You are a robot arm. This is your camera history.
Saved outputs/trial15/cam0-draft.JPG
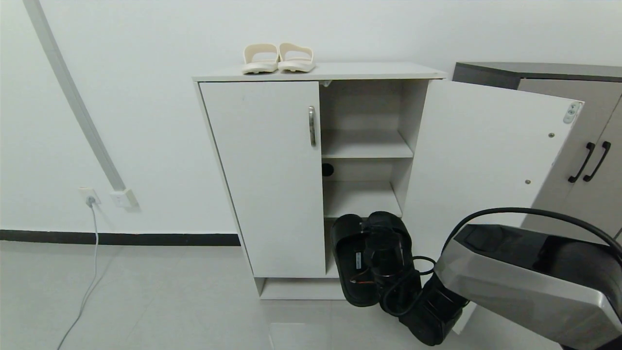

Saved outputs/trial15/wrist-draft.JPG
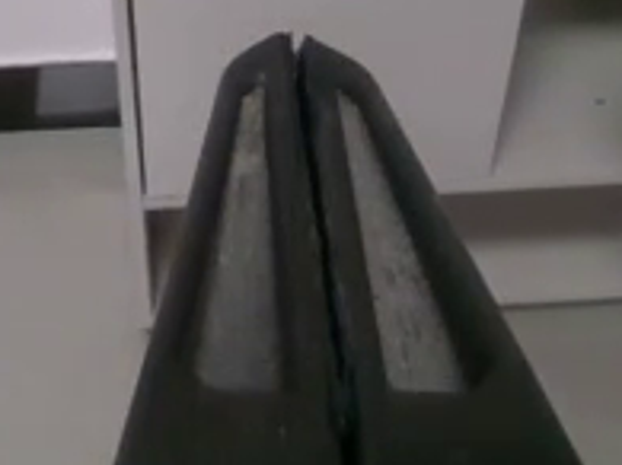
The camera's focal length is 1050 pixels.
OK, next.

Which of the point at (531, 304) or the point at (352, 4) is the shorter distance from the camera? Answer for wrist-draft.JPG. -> The point at (352, 4)
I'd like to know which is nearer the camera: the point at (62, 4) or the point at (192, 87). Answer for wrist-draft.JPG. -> The point at (192, 87)
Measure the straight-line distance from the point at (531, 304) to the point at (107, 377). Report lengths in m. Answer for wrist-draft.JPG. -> 0.292 metres
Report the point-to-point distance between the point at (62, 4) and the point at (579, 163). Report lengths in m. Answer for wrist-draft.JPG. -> 0.378 metres
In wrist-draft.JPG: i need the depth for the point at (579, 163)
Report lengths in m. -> 0.653 metres
